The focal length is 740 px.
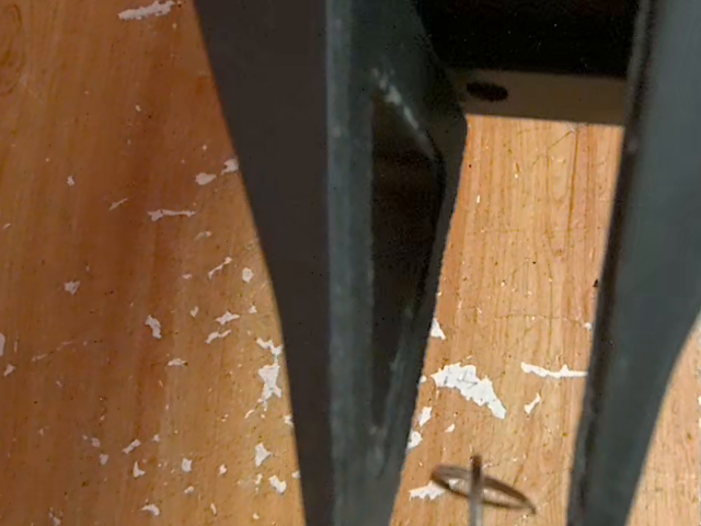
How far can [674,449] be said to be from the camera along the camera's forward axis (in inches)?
13.08

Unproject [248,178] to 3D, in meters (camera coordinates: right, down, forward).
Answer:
(-0.011, -0.009, 0.086)

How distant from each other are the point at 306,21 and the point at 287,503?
11.91 inches

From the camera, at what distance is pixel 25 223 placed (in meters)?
0.398

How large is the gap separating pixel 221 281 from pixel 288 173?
0.300 metres

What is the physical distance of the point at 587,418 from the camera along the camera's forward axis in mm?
77

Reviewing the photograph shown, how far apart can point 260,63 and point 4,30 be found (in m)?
0.386

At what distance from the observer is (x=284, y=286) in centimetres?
8.6

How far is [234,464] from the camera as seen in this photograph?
1.183 feet

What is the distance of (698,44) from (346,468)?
0.189 feet

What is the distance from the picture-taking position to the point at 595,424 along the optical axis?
3.01 inches

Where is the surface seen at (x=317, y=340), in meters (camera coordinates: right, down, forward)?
(-0.003, 0.008, 0.085)

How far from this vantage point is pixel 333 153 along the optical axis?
0.082m

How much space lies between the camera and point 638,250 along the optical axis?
7.2cm

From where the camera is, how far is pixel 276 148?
8.4 centimetres

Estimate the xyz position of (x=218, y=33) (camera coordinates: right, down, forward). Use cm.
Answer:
(-1.4, -2.3, 8.5)

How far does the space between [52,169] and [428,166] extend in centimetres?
32.4
